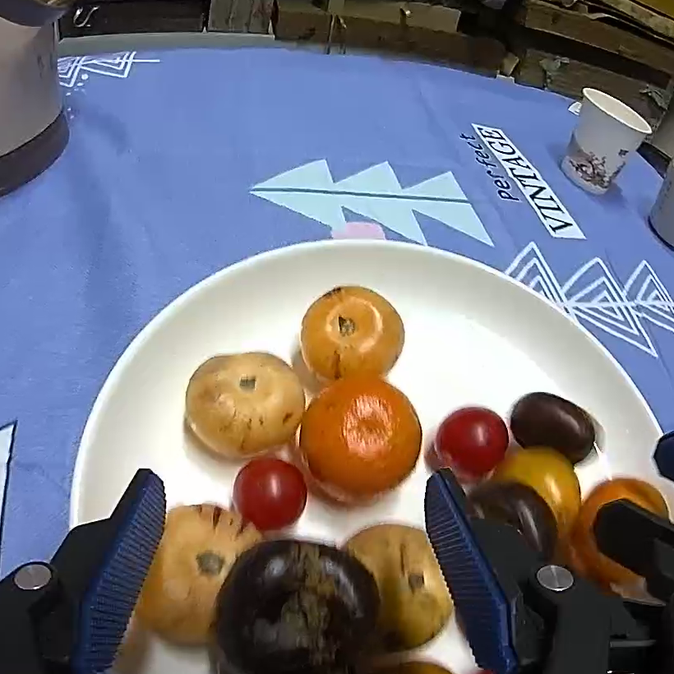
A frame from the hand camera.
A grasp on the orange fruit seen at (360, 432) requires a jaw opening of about four centimetres.
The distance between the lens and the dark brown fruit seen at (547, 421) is eighteen centimetres.
